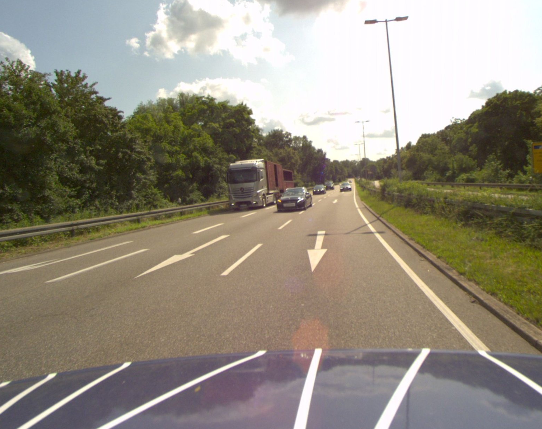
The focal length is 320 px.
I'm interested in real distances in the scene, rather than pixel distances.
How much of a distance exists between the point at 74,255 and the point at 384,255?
30.7 feet

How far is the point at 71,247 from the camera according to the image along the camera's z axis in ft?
39.8

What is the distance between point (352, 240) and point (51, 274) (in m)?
7.46

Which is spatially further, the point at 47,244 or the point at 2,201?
the point at 2,201

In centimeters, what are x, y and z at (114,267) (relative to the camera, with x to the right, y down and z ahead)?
(-355, 120, 826)

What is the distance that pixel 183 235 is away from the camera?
43.2ft

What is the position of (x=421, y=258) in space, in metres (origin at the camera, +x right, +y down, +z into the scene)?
(3.13, 0.91, 6.22)

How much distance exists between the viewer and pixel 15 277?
8260 millimetres

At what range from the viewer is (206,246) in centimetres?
1017

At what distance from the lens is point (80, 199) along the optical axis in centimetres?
1813

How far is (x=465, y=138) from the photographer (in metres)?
66.3

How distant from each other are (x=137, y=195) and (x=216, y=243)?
13667 mm

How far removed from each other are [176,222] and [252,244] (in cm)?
1027

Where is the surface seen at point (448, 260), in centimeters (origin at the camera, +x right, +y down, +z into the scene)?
(339, 88, 566)

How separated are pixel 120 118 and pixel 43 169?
22.6ft

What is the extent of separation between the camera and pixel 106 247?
1188cm

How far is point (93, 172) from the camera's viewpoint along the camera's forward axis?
19.7m

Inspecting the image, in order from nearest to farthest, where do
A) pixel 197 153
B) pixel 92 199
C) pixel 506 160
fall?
pixel 92 199
pixel 197 153
pixel 506 160

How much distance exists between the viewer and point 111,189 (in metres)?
20.8

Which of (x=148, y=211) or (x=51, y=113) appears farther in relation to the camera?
(x=148, y=211)

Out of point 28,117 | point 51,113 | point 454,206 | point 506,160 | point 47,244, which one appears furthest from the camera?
point 506,160

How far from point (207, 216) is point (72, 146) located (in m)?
8.26

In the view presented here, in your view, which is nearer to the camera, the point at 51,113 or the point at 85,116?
the point at 51,113
